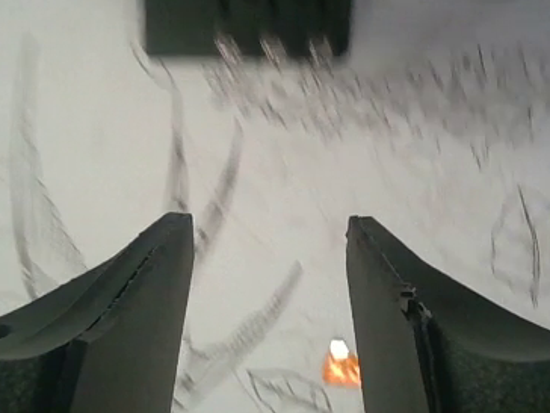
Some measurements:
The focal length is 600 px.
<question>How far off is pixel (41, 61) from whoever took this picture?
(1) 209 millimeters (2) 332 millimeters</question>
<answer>1</answer>
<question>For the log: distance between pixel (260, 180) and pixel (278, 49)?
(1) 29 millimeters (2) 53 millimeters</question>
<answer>2</answer>
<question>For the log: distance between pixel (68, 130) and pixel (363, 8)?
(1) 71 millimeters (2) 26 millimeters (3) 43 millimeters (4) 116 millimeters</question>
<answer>4</answer>
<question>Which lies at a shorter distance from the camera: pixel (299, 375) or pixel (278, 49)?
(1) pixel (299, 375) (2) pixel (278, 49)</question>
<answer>2</answer>
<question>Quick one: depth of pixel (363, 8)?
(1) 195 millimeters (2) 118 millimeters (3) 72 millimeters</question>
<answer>1</answer>
